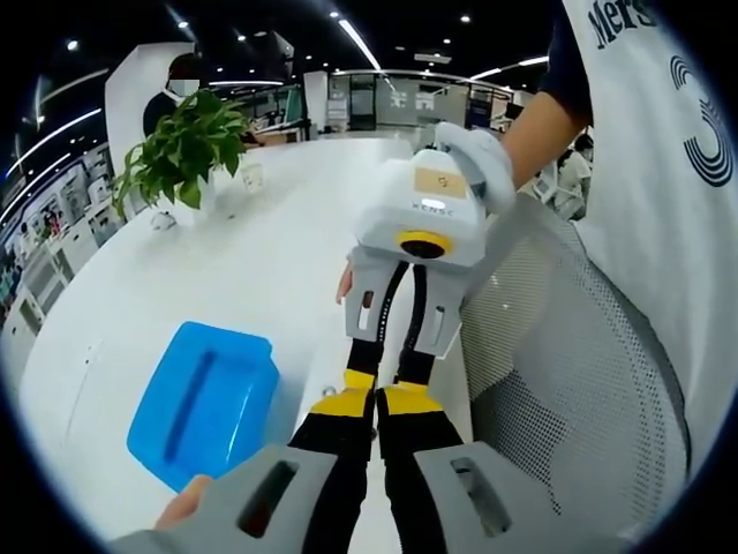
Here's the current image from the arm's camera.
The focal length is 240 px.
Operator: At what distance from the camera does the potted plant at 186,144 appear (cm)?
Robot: 33.3
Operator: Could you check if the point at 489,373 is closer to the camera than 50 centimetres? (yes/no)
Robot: yes
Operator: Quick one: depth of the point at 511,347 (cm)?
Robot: 23.6
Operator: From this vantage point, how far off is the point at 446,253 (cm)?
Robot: 12.1
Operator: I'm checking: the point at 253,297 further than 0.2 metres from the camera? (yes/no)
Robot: yes
